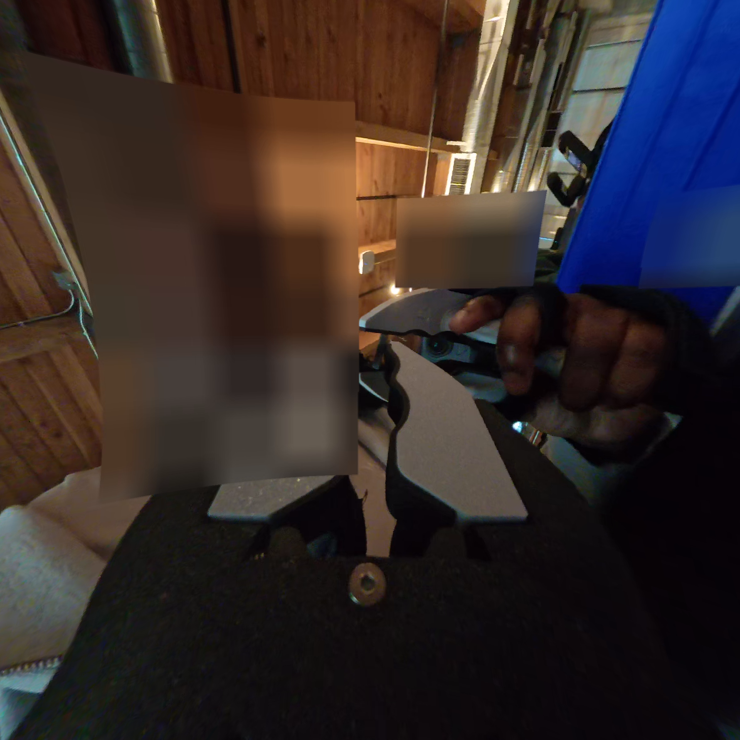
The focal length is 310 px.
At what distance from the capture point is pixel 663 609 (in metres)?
0.126

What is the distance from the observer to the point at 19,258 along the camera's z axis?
1798mm

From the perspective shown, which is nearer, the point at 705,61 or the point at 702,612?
the point at 702,612

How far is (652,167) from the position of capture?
198 millimetres

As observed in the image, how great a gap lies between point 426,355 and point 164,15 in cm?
300.0

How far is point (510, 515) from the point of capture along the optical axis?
6.4cm

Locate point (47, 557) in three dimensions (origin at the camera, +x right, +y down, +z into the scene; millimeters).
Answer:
(-186, 108, 178)

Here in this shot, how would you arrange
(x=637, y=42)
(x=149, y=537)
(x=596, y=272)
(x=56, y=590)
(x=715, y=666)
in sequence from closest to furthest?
1. (x=149, y=537)
2. (x=715, y=666)
3. (x=56, y=590)
4. (x=596, y=272)
5. (x=637, y=42)

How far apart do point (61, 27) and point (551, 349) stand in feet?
7.906

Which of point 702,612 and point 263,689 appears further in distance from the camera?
point 702,612

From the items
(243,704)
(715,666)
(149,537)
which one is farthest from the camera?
(715,666)

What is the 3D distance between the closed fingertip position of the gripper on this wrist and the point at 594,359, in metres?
0.105

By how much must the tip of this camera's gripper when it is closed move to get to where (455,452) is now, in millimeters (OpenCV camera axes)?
(22, 31, -66)

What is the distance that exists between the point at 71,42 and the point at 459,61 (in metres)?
4.198

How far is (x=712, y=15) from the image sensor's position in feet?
0.529

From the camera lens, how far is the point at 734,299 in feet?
0.680

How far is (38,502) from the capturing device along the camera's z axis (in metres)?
0.219

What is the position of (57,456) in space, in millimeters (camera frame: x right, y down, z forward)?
(-2328, 647, 2311)

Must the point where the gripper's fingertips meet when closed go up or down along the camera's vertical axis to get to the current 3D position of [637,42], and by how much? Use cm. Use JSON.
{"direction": "up", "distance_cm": 520.7}

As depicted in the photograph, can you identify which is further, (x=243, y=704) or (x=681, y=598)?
(x=681, y=598)

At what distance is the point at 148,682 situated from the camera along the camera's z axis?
4.0cm

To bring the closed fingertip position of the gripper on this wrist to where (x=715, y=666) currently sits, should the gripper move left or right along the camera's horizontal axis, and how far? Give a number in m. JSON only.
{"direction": "right", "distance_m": 0.112}

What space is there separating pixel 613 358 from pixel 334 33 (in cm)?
403.5

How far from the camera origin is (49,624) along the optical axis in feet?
0.502

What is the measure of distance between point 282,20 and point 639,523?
370.2 cm

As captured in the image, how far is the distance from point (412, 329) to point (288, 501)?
107 mm

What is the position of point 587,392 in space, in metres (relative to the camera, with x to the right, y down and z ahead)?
(0.103, 0.010, 0.147)
